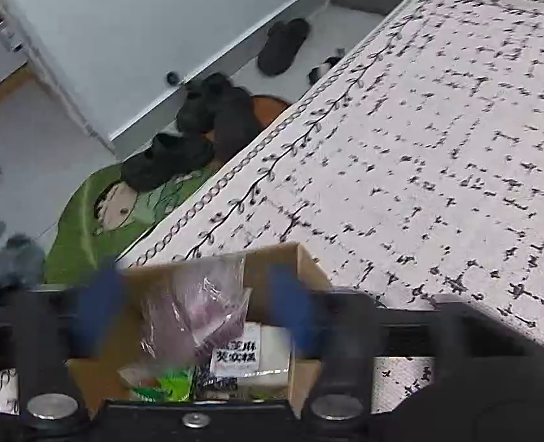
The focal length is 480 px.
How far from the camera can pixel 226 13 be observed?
4.592ft

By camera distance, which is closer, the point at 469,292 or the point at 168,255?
the point at 469,292

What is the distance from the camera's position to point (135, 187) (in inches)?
48.70

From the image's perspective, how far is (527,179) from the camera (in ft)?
1.125

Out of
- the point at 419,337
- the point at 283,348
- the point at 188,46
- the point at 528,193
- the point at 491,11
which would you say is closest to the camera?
the point at 419,337

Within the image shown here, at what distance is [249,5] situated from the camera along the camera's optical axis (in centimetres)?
143.1

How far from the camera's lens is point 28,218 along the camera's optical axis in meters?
1.379

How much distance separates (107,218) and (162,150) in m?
0.239

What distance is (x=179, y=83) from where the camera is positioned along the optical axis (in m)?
1.388

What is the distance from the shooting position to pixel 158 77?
1.365 meters

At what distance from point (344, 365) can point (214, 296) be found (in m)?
0.069

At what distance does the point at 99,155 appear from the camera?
1.457 m

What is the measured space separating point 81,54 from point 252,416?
4.354 feet

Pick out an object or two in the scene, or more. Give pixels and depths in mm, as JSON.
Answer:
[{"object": "purple snack", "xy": [189, 314], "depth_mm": 135}]

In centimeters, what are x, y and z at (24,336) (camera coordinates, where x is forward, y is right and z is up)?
(7.4, -4.1, -2.1)

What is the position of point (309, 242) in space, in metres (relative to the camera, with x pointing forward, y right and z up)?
(0.395, 0.031, -0.018)

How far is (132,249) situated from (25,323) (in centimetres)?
39.3

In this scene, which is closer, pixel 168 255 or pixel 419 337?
pixel 419 337
